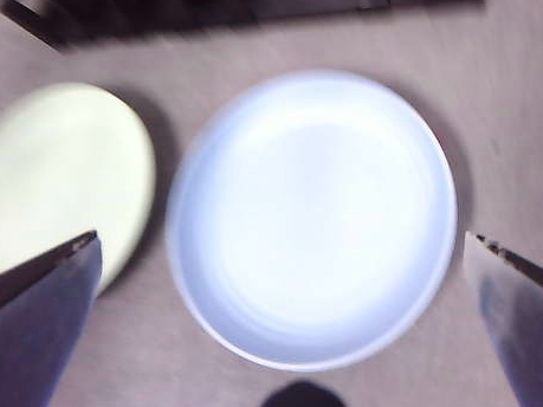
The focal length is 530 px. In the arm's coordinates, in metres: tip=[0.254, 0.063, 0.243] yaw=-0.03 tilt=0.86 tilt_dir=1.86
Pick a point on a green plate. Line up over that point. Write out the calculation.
Green plate: at (50, 174)
Going straight down, the gripper lands at: (415, 334)
Offset right in the image ~ -0.308 m
Offset up in the image ~ 0.140 m
Image right, in the arm's axes = (cos(yaw), sin(yaw)) = (cos(-0.03), sin(-0.03)) = (1.000, -0.030)
Image up, in the arm's axes = (-sin(yaw), cos(yaw)) = (0.030, 1.000)
Move = offset right * image right + offset up * image up = -0.308 * (1.000, -0.030) + 0.140 * (0.030, 1.000) = (-0.304, 0.149) m
New position = tip + move = (0.254, 0.063) + (-0.304, 0.149) = (-0.050, 0.212) m
Distance to move = sqrt((-0.304)**2 + 0.149**2) = 0.339 m
Lined up before the move (within 0.02 m)? 0.339 >= 0.02, so no
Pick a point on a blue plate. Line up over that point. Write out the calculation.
Blue plate: at (310, 217)
Going straight down, the gripper lands at: (415, 334)
Offset right in the image ~ -0.066 m
Offset up in the image ~ 0.079 m
Image right, in the arm's axes = (cos(yaw), sin(yaw)) = (cos(-0.03), sin(-0.03)) = (1.000, -0.030)
Image up, in the arm's axes = (-sin(yaw), cos(yaw)) = (0.030, 1.000)
Move = offset right * image right + offset up * image up = -0.066 * (1.000, -0.030) + 0.079 * (0.030, 1.000) = (-0.064, 0.081) m
New position = tip + move = (0.254, 0.063) + (-0.064, 0.081) = (0.190, 0.144) m
Distance to move = sqrt((-0.064)**2 + 0.081**2) = 0.103 m
Lined up before the move (within 0.02 m)? 0.103 >= 0.02, so no
